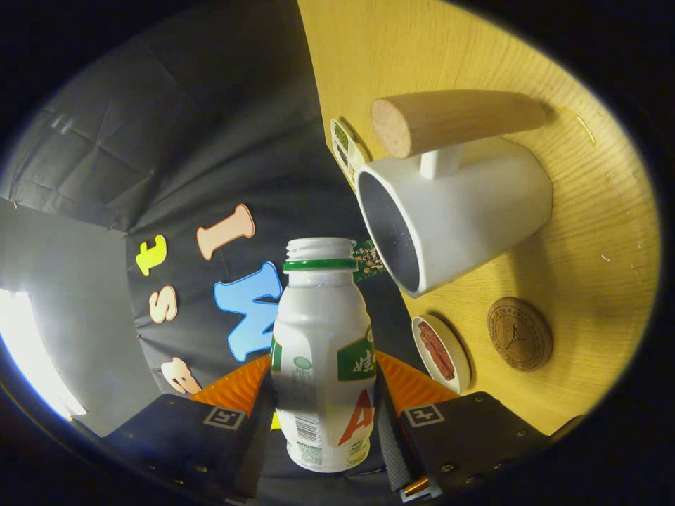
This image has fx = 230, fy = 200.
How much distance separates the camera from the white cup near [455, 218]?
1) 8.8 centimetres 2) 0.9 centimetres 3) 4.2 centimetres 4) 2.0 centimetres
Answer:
1) 8.8 centimetres
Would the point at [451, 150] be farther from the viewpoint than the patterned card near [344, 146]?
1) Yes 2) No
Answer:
2) No
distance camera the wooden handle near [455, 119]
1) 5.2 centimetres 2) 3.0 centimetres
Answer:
1) 5.2 centimetres
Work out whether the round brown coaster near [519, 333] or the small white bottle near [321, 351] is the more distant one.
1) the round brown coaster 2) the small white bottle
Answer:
1) the round brown coaster
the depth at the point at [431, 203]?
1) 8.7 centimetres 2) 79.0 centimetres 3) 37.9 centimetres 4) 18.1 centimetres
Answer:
1) 8.7 centimetres
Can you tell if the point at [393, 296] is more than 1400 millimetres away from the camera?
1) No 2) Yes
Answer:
1) No
